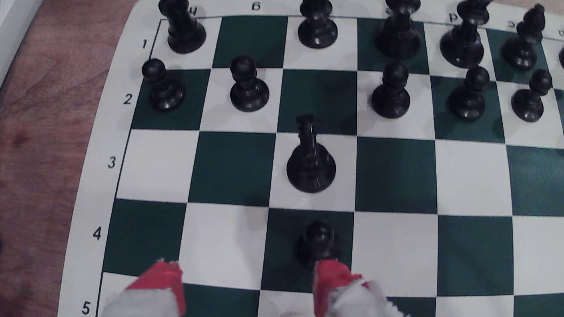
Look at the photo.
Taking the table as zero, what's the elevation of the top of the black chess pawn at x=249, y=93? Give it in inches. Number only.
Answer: 1.2
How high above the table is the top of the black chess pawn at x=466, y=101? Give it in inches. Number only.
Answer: 1.2
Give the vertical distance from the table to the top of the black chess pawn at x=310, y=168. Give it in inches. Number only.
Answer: 1.5
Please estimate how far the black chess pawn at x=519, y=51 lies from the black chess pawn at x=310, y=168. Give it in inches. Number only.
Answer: 5.4
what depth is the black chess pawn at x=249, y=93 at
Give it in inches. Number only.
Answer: 9.3
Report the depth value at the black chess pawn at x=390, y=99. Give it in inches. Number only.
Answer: 8.8
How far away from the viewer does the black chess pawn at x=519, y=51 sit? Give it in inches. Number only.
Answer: 9.0
